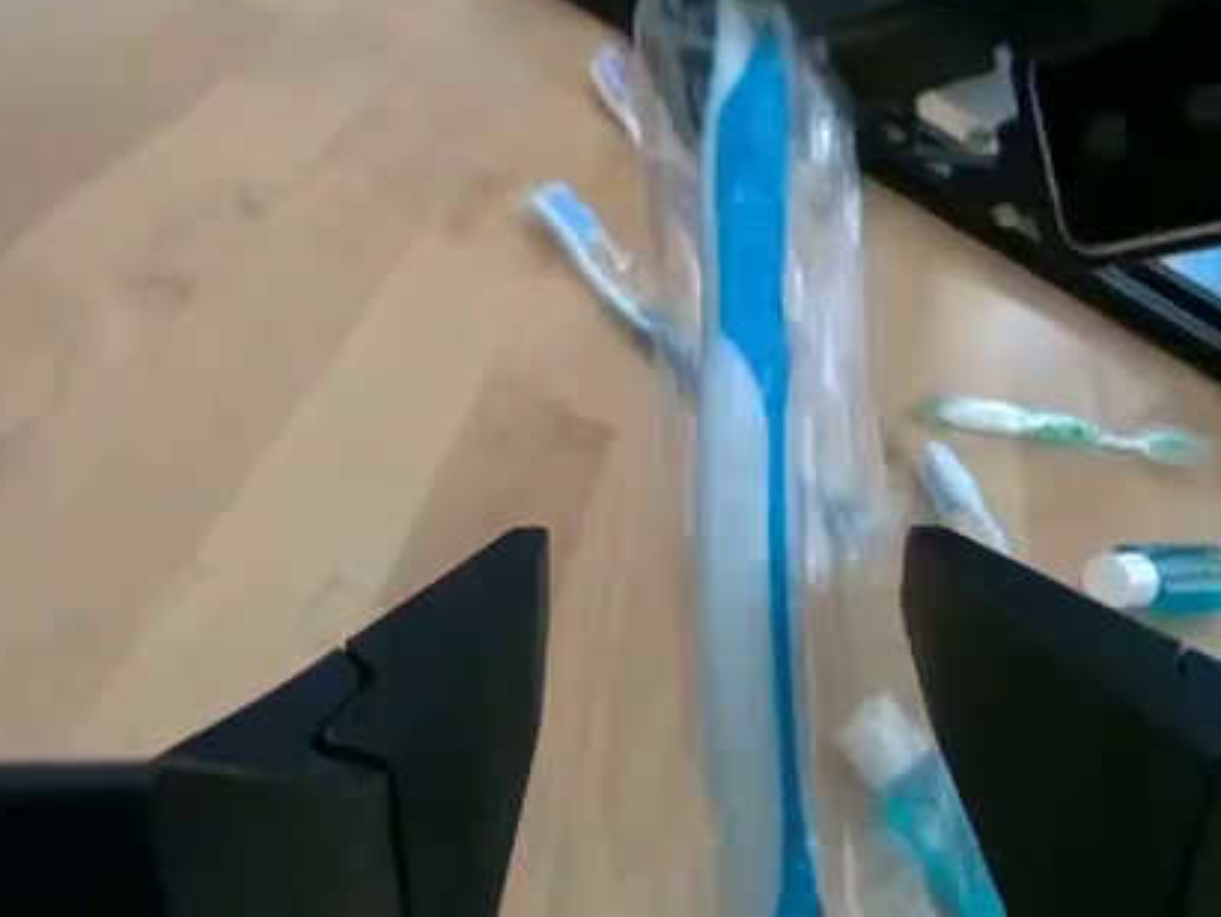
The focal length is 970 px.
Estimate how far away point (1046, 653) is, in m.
0.075
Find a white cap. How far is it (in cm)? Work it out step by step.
Location: (1118, 573)
Opposite edges: (1082, 580), (1159, 580)
Size in the image = 1159 - 1082 = 77 px
Actual size: about 3.0 cm
Distance from the camera = focal length * actual size / size in the image = 970 * 3.0 / 77 = 37.8 cm
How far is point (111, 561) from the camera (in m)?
0.233
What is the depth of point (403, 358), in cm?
31.6
